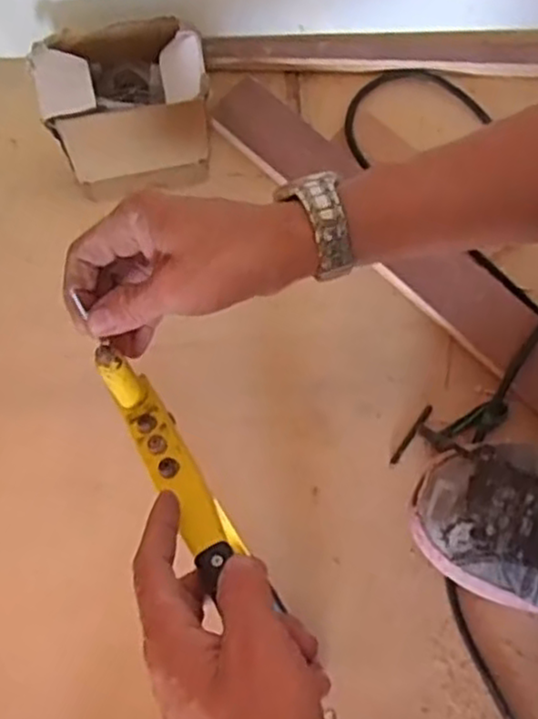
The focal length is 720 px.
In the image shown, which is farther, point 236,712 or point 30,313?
point 30,313

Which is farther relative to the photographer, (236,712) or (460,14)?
(460,14)

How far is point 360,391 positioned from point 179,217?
23.7cm

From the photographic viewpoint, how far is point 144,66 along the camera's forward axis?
1.881ft

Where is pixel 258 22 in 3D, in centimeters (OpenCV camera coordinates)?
(-0.9, -28.7, 59.3)

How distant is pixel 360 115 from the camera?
0.617 m

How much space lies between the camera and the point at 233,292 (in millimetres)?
377

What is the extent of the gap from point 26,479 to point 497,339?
370mm

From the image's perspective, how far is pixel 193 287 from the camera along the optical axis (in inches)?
14.51

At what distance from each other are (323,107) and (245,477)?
0.324m

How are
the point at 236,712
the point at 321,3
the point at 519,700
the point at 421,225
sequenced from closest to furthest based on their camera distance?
the point at 236,712, the point at 421,225, the point at 519,700, the point at 321,3

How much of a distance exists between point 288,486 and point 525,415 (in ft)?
0.606

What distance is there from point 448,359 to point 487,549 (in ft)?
0.477

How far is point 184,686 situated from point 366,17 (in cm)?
53.7

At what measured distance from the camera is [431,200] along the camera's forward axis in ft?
1.203

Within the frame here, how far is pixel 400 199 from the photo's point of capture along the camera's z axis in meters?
0.366

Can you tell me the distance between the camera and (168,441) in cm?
41.7

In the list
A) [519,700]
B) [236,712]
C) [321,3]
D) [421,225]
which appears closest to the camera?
[236,712]

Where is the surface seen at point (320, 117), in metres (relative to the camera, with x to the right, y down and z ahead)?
(0.045, -0.211, 0.613)

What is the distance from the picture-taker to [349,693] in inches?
19.74

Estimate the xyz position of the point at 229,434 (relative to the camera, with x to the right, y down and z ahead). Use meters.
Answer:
(-0.030, 0.056, 0.541)

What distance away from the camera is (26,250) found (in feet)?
1.871

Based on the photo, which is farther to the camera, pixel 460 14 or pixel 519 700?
pixel 460 14
